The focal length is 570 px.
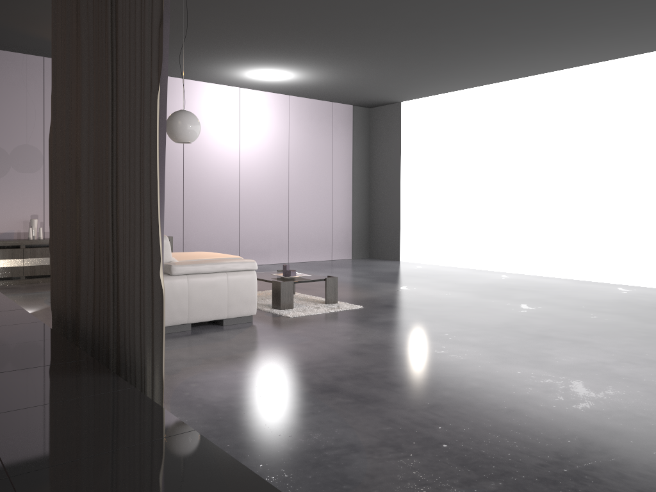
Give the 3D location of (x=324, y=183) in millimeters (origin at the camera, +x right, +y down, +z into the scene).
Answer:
(-66, -646, 10652)

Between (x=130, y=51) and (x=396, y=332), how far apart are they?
292cm

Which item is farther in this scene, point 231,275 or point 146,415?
point 231,275

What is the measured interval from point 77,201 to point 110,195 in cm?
64

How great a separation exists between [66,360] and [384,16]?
4.75 meters

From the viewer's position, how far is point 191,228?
9.01 meters

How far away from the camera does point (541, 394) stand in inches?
118

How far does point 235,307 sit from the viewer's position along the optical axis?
4727mm

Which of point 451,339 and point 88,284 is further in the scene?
point 451,339

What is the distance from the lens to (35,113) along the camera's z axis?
759 cm

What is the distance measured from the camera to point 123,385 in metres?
2.15

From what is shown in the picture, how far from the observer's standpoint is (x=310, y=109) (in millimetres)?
10422

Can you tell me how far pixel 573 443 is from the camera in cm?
237

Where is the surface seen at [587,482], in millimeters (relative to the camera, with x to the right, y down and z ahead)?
(928, 948, 2031)

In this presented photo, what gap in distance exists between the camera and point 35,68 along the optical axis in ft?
24.9

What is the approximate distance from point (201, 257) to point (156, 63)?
4.42 m

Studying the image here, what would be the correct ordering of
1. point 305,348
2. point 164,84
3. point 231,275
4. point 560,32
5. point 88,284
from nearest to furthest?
point 164,84
point 88,284
point 305,348
point 231,275
point 560,32

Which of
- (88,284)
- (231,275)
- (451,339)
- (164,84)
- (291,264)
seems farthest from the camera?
(291,264)

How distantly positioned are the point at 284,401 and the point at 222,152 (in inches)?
273

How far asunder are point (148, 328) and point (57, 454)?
892 mm

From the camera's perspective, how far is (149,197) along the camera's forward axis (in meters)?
2.41

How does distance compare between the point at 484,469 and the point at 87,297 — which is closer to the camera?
the point at 484,469

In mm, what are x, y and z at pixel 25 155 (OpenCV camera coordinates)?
(-4015, -822, 7527)
